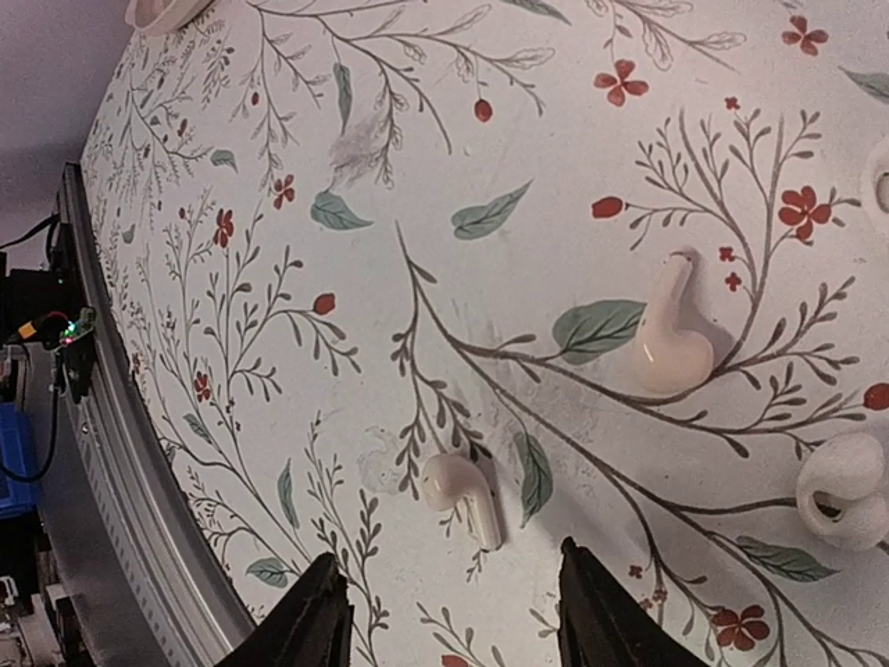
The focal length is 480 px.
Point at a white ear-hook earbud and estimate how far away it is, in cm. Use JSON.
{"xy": [452, 478], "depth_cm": 12.6}
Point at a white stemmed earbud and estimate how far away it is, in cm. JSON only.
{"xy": [671, 357], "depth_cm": 9.3}
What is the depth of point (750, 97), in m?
0.09
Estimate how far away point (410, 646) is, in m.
0.14
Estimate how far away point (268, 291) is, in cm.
18.1
